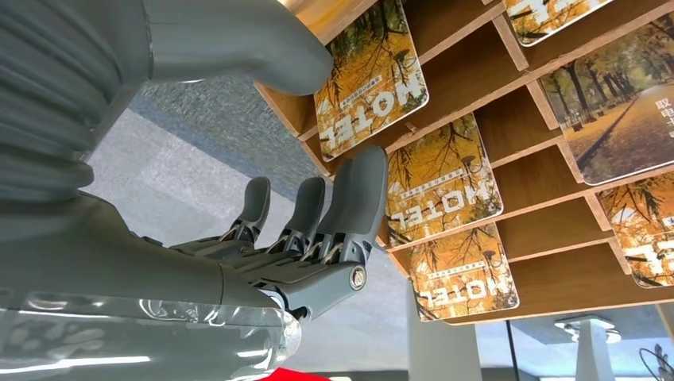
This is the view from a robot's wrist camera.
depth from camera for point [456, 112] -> 14.0 cm
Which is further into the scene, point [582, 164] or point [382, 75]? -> Point [382, 75]
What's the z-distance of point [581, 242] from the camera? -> 15.2 cm
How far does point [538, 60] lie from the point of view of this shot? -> 12.2 cm
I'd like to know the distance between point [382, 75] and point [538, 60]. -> 5.5 cm
